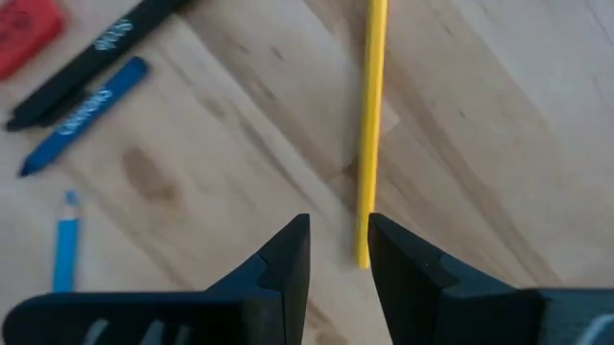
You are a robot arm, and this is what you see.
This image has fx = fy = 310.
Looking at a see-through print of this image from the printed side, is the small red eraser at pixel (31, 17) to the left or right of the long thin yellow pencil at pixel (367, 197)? left
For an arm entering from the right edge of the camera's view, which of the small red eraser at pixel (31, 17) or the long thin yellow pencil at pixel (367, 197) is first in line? the long thin yellow pencil
